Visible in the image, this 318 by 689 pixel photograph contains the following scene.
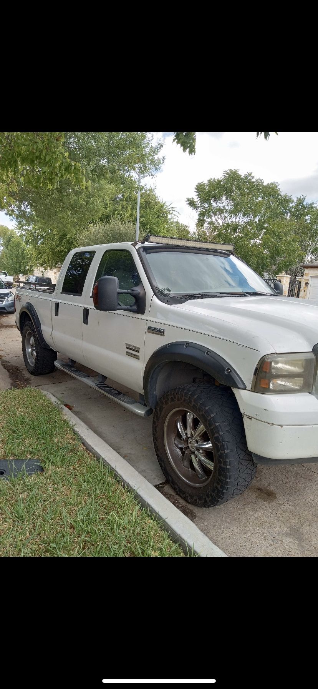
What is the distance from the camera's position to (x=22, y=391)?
4.72 m

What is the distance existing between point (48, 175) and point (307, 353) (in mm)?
4613

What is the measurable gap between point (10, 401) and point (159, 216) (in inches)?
1262

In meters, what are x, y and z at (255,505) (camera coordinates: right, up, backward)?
(0.70, -1.17, -2.88)

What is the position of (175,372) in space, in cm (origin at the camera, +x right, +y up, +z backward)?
(13, -22, -309)

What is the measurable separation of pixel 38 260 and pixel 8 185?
27445 millimetres

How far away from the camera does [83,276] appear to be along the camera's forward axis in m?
4.51

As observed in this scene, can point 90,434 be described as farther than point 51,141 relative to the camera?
No

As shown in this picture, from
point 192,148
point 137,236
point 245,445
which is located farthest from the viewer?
point 137,236

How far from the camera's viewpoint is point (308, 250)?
36500 mm

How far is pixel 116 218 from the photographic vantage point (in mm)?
28594

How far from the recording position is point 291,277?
33.5 m

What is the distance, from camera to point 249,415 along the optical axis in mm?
2281

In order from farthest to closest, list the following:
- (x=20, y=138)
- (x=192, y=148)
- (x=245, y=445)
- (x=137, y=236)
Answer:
(x=137, y=236) → (x=20, y=138) → (x=192, y=148) → (x=245, y=445)

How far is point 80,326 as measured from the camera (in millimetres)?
4344

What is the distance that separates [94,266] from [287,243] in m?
14.3

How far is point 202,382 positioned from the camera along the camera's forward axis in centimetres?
281

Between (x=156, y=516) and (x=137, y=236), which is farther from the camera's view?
(x=137, y=236)

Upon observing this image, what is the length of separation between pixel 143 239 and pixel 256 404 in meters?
2.21

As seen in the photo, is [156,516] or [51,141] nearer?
[156,516]

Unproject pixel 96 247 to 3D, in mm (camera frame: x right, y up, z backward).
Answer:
(-697, 1073, -4406)

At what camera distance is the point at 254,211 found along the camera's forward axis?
51.9 feet

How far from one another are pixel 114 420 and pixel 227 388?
2.04 metres
